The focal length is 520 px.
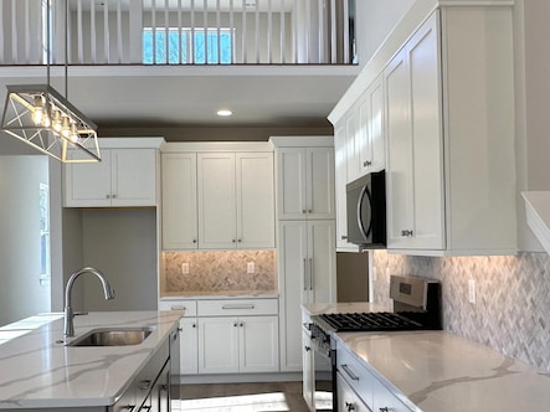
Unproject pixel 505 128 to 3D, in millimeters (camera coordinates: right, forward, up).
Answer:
(886, 2035, 296)

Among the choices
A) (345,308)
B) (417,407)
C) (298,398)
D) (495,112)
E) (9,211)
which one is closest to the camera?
(417,407)

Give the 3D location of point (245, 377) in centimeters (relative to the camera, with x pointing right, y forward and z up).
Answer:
(-30, 512, -173)

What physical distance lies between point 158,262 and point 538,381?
12.8ft

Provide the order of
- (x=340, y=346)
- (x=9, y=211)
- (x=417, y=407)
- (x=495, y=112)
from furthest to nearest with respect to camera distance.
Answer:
(x=9, y=211)
(x=340, y=346)
(x=495, y=112)
(x=417, y=407)

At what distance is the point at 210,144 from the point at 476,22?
3.60m

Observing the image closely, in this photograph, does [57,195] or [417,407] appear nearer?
[417,407]

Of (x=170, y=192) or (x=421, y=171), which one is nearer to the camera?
(x=421, y=171)

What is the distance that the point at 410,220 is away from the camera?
239 cm

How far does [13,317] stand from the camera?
22.6 ft

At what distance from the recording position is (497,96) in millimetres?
2041

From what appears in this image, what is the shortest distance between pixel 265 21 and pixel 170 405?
6.18 meters

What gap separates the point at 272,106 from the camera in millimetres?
4910

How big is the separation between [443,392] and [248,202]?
3819 mm

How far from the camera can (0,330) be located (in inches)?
116

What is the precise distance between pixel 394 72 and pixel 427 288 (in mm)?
1217

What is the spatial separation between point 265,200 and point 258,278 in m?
0.91

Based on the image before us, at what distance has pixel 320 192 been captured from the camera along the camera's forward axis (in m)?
5.25

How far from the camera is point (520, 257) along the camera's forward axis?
2123 millimetres

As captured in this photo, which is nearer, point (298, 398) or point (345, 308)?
point (345, 308)

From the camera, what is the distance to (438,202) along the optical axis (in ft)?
6.79

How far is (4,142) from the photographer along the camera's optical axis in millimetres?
5539

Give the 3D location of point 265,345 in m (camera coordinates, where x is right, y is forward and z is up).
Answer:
(-0.10, 5.08, -1.39)
